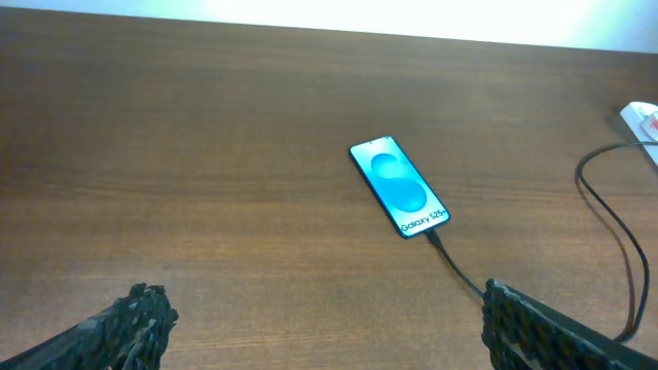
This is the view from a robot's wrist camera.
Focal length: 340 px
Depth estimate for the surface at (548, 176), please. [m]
0.508 m.

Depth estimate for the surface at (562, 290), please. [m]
0.399 m.

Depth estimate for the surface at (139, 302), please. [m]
0.081 m.

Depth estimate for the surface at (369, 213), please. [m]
0.431 m.

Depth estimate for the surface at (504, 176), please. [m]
0.496 m.

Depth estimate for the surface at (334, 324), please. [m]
0.348 m.

